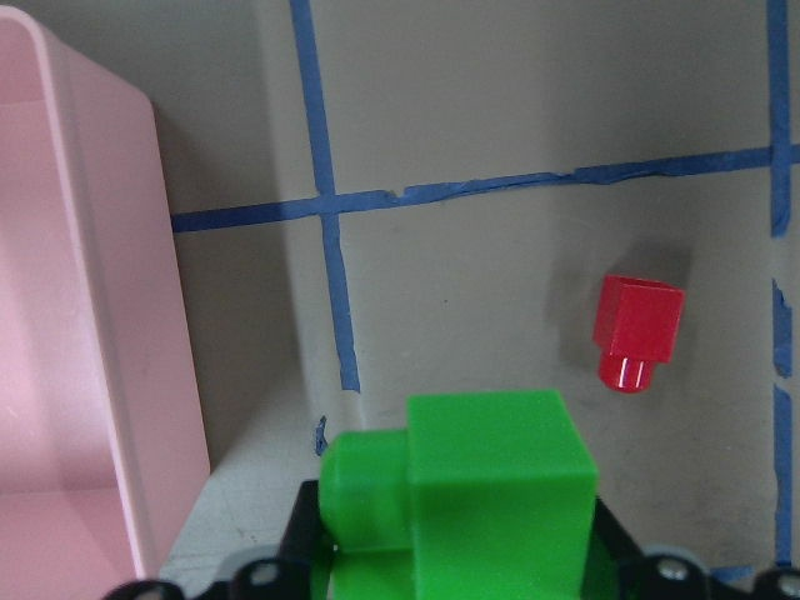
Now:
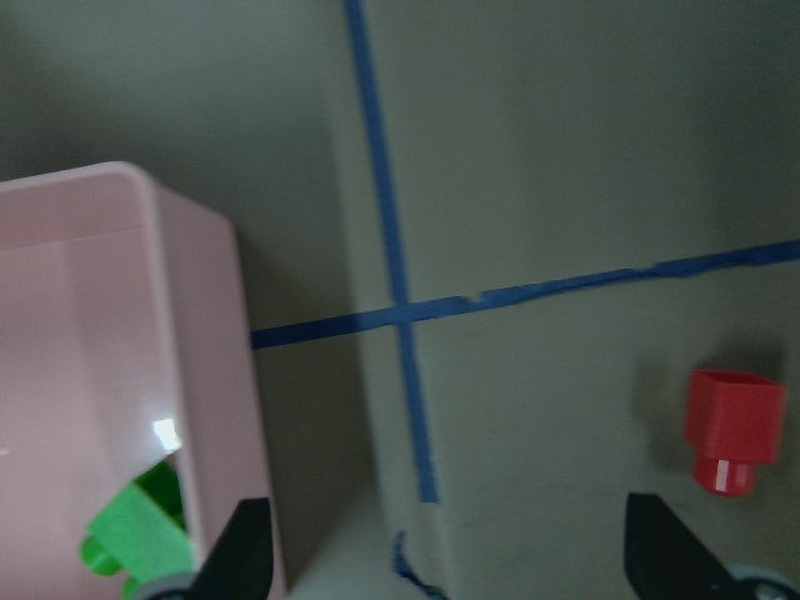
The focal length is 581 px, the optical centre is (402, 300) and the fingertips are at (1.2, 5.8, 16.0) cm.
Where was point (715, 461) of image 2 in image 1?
[619, 359]
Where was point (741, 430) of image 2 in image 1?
[644, 331]
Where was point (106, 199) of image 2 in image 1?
[6, 52]
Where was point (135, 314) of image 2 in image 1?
[51, 192]
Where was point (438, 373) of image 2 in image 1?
[361, 265]
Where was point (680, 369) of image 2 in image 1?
[593, 272]
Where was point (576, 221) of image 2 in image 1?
[501, 122]
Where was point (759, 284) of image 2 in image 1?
[671, 194]
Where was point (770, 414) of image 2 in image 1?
[671, 317]
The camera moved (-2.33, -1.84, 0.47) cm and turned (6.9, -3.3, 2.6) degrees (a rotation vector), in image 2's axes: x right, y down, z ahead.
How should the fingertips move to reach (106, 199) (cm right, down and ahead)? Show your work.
Match in image 1: (6, 52)
Lens distortion: small
Corrected for the turn = (6, 52) rotated by (-6.9, 3.3, -2.6) degrees = (59, 154)
Shift in x = 59 - 106 = -47 px
Pixels from centre = 59 - 402 = -343 px
Depth = (focal length × move right - pixels from centre × move ahead) / shift = (581 × (-2.33) - (-343) × 0.47) / (-47) = (-1353.73 - (-161.21)) / (-47) = -1192.52 / (-47) = 25.4 cm
Right of the camera = (x - centre x) × depth / focal length = (106 - 402) × 25.4 / 581 = -12.9 cm
Down from the camera = (y - centre y) × depth / focal length = (199 - 300) × 25.4 / 581 = -4.4 cm
Offset = (right, down, depth) - fingertips = (-12.9, -4.4, 25.4) - (1.2, 5.8, 16.0) = (-14.1, -10.2, 9.4) cm
Between the fingers? no
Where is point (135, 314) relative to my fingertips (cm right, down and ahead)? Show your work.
Match in image 1: (51, 192)
Lens distortion: small
Corrected for the turn = (51, 192) rotated by (-6.9, 3.3, -2.6) degrees = (97, 280)
Shift in x = 97 - 135 = -38 px
Pixels from centre = 97 - 402 = -305 px
Depth = (focal length × move right - pixels from centre × move ahead) / shift = (581 × (-2.33) - (-305) × 0.47) / (-38) = (-1353.73 - (-143.35)) / (-38) = -1210.38 / (-38) = 31.9 cm
Right of the camera = (x - centre x) × depth / focal length = (135 - 402) × 31.9 / 581 = -14.7 cm
Down from the camera = (y - centre y) × depth / focal length = (314 - 300) × 31.9 / 581 = 0.8 cm
Offset = (right, down, depth) - fingertips = (-14.7, 0.8, 31.9) - (1.2, 5.8, 16.0) = (-15.9, -5.0, 15.9) cm
Between the fingers? no
